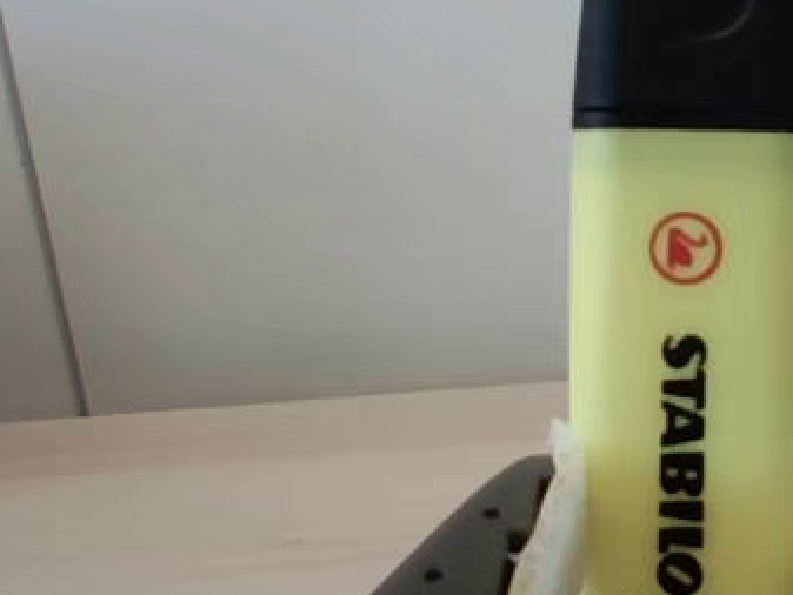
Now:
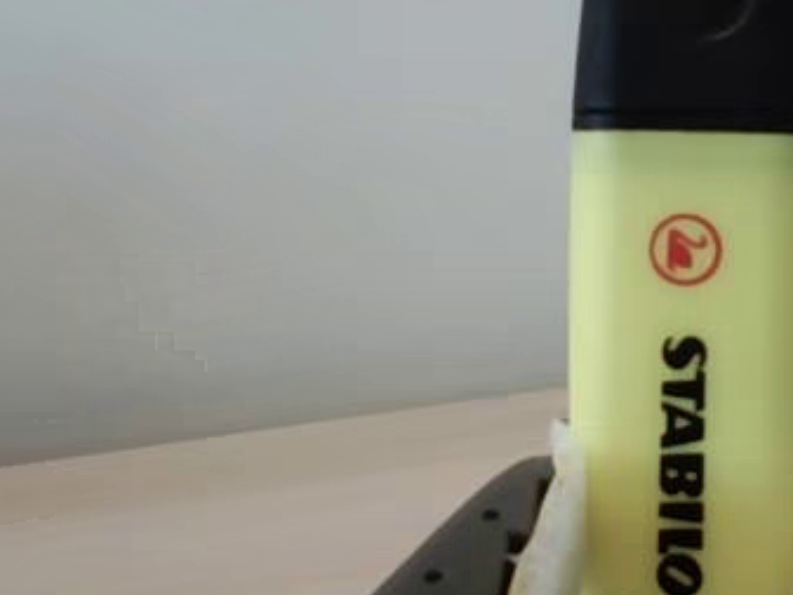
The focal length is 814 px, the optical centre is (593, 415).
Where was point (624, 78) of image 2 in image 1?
on the gripper
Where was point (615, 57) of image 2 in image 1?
on the gripper
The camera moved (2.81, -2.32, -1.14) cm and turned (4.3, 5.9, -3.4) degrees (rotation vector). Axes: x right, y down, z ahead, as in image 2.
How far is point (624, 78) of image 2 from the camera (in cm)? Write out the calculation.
Same point in image 1: it moves with the camera, so can't triangulate
Estimated depth ≈ 10.6 cm
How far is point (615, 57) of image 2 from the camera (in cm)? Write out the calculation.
Same point in image 1: it moves with the camera, so can't triangulate
Estimated depth ≈ 10.6 cm
